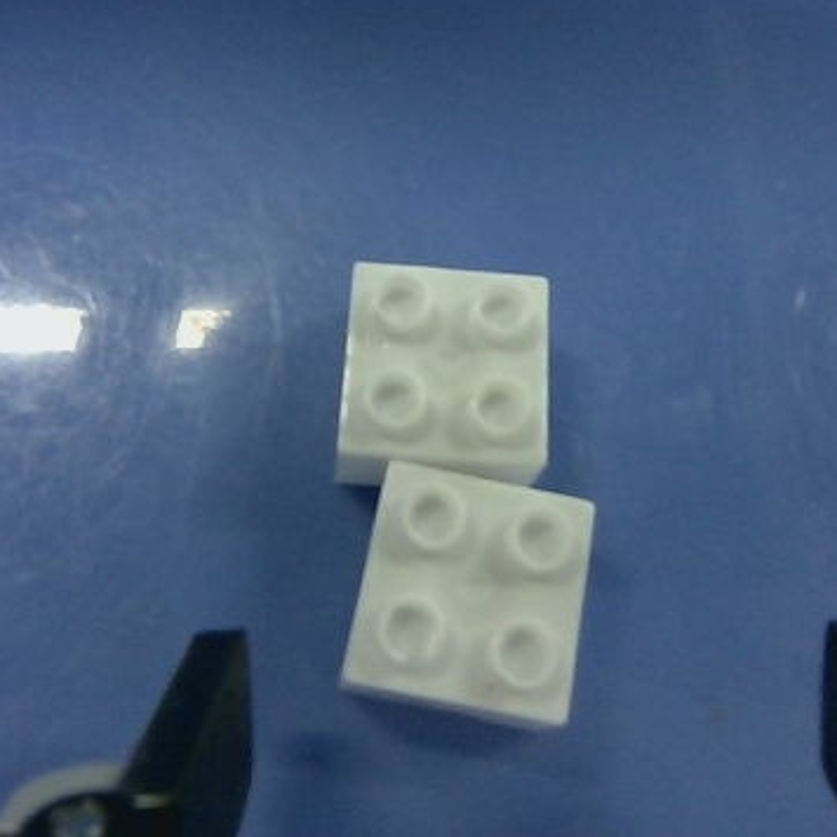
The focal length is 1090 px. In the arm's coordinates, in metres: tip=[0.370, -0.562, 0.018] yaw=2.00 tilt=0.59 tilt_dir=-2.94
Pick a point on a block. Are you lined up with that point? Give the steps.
Block: at (476, 577)
Going straight down, the gripper lands at: (532, 666)
Offset right in the picture ≈ -0.009 m
Offset up in the picture ≈ 0.012 m
Picture right, in the arm's axes = (cos(yaw), sin(yaw)) = (cos(2.00), sin(2.00)) = (-0.416, 0.909)
Picture up, in the arm's axes = (-sin(yaw), cos(yaw)) = (-0.909, -0.416)
Move = offset right × picture right + offset up × picture up = -0.009 × (-0.416, 0.909) + 0.012 × (-0.909, -0.416) = (-0.007, -0.013) m
Goal = tip + move = (0.370, -0.562) + (-0.007, -0.013) = (0.363, -0.575) m
Length of the move = √((-0.007)² + (-0.013)²) = 0.015 m
Lined up (within 0.02 m)? 0.015 < 0.02, so yes
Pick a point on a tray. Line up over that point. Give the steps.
Tray: at (135, 19)
Going straight down, the gripper lands at: (532, 666)
Offset right in the picture ≈ -0.071 m
Offset up in the picture ≈ 0.123 m
Picture right, in the arm's axes = (cos(yaw), sin(yaw)) = (cos(2.00), sin(2.00)) = (-0.416, 0.909)
Picture up, in the arm's axes = (-sin(yaw), cos(yaw)) = (-0.909, -0.416)
Move = offset right × picture right + offset up × picture up = -0.071 × (-0.416, 0.909) + 0.123 × (-0.909, -0.416) = (-0.082, -0.116) m
Goal = tip + move = (0.370, -0.562) + (-0.082, -0.116) = (0.288, -0.678) m
Length of the move = √((-0.082)² + (-0.116)²) = 0.142 m
Lined up to begin with (within 0.02 m)? 0.142 ≥ 0.02, so no
